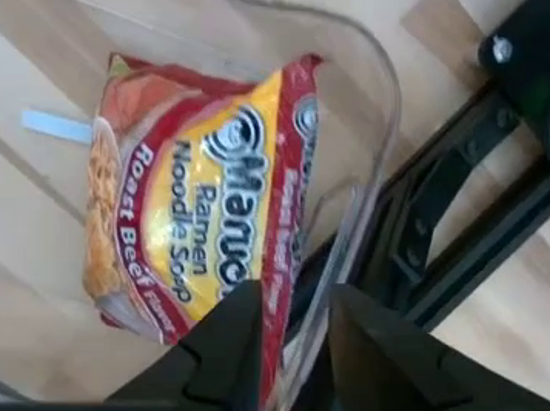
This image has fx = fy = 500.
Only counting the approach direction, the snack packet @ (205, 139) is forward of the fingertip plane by 8.6 cm.
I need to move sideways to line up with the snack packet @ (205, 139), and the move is 2.7 cm to the left.
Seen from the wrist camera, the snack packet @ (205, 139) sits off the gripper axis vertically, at 1.9 cm up.
